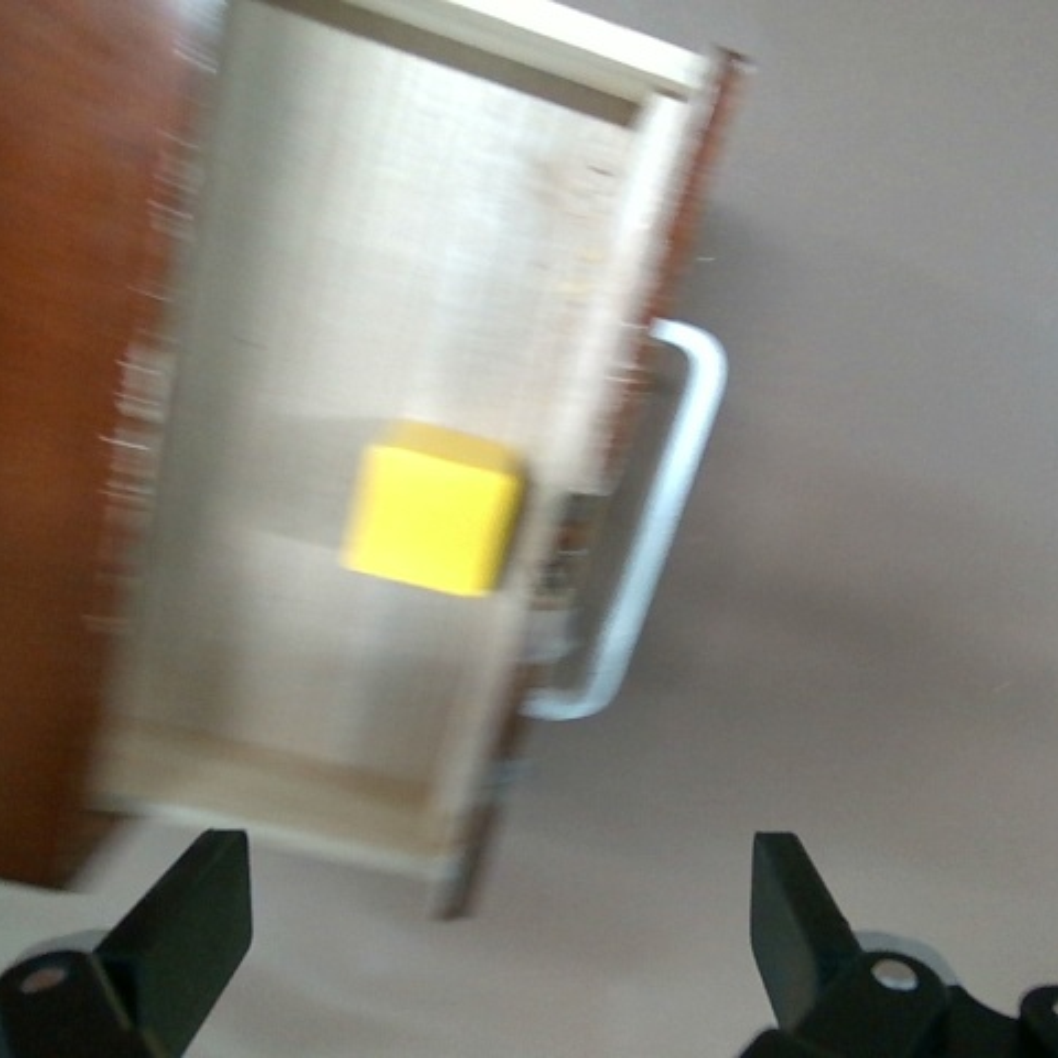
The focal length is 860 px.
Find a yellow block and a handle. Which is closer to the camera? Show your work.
Yellow block: pixel (435, 490), depth ≈ 30.0 cm
Handle: pixel (691, 417), depth ≈ 45.8 cm
Comparison: 30.0 < 45.8
Closer: yellow block
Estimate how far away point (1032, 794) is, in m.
0.534
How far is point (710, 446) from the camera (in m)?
0.468
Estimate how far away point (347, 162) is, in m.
0.311
